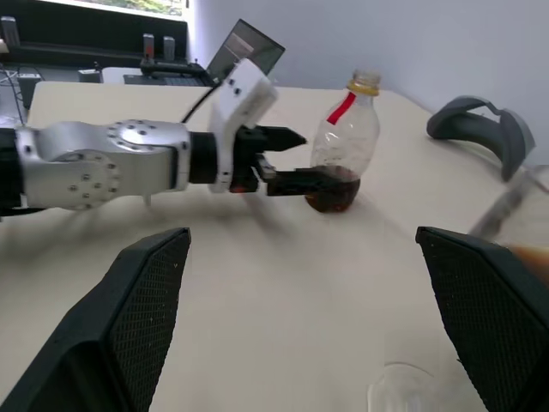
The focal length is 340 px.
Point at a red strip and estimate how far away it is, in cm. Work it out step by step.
Pixel: (332, 119)
Opposite edges: (330, 122), (353, 94)
Size in pixels = sqrt((353 - 330)^2 + (122 - 94)^2) = 36 px
True size: about 3.6 cm
Depth = focal length * true size / size in pixels = 340 * 3.6 / 36 = 34.0 cm
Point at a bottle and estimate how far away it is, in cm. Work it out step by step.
Pixel: (344, 146)
Opposite edges: (321, 212), (368, 72)
Size in pixels = sqrt((368 - 321)^2 + (212 - 72)^2) = 148 px
True size: about 16.1 cm
Depth = focal length * true size / size in pixels = 340 * 16.1 / 148 = 37.0 cm
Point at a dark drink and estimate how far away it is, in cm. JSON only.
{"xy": [336, 199], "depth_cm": 39.2}
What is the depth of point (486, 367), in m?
0.071
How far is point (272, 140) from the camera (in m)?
0.343
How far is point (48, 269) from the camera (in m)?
0.276
